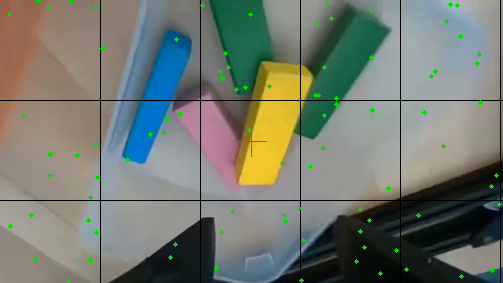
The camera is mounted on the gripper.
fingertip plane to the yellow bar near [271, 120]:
9 centimeters
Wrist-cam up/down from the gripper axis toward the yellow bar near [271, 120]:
up
